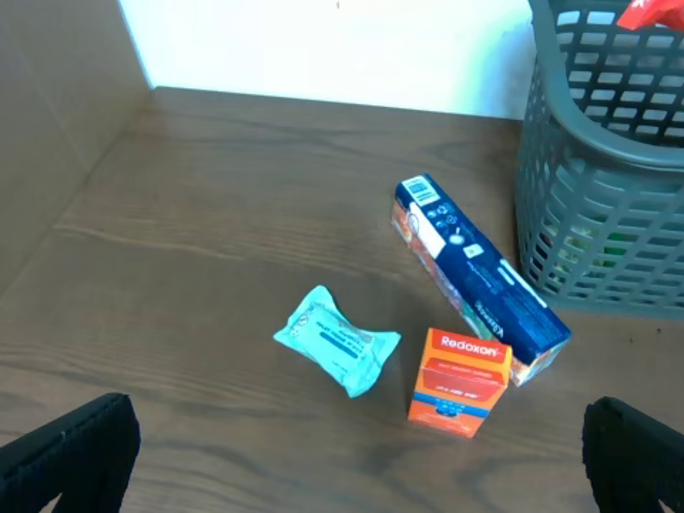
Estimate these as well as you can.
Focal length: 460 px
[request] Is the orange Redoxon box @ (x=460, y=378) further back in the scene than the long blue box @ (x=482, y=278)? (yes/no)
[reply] no
